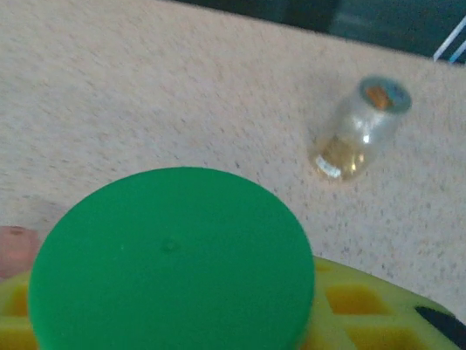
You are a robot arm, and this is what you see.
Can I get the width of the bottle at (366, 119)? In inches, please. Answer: around 1.7 inches
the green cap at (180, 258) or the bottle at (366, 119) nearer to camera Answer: the green cap
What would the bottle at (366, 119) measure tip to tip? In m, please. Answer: around 0.097 metres
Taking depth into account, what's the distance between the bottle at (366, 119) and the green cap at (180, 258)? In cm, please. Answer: around 23.8 centimetres
